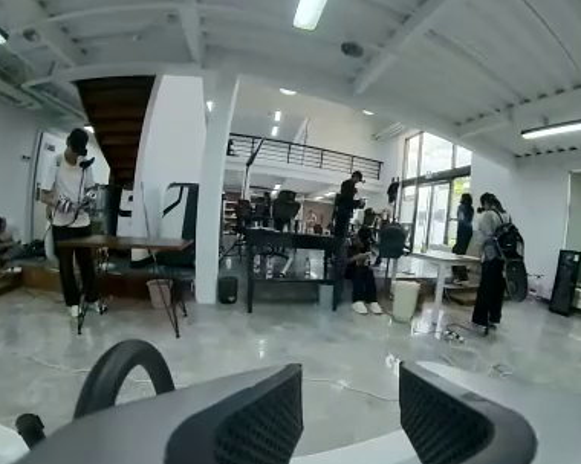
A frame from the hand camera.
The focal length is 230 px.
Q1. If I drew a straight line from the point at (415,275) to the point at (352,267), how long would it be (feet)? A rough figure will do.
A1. Roughly 4 ft in a straight line.

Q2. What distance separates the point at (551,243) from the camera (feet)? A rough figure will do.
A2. The depth is 8 ft.

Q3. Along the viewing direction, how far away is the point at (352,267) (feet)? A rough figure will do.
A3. Around 9 ft.

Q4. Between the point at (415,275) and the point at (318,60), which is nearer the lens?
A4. The point at (318,60) is in front.

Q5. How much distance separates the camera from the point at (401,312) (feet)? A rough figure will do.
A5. About 8 ft from the camera.

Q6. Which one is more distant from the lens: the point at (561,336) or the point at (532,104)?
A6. The point at (532,104) is the more distant one.

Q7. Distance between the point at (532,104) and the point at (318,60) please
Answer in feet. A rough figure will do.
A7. ~9 ft

